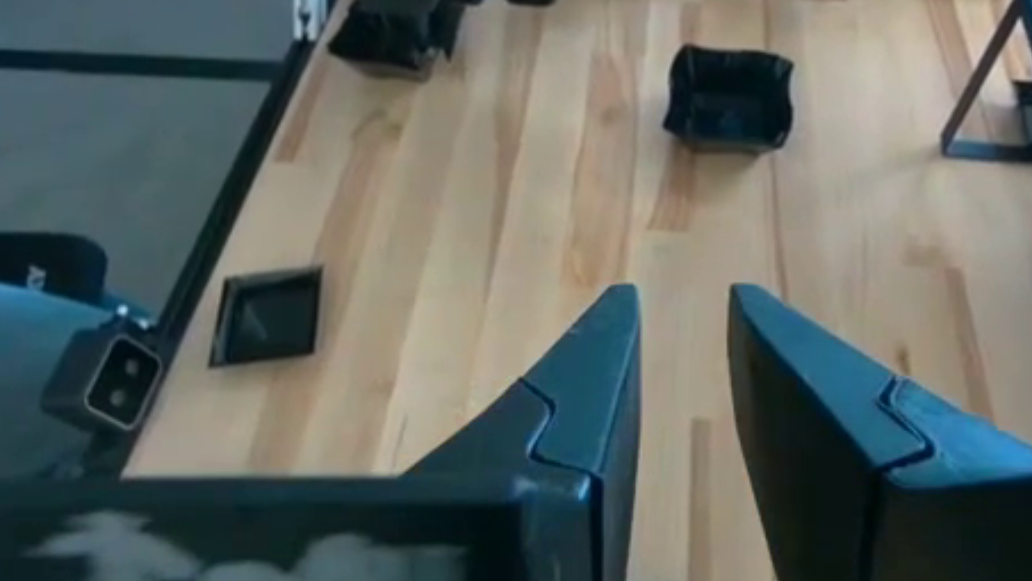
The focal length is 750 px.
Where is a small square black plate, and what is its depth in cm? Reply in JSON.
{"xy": [272, 301], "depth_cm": 46.9}
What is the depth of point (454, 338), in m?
0.460
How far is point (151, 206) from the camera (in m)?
1.539
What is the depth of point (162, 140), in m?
1.646
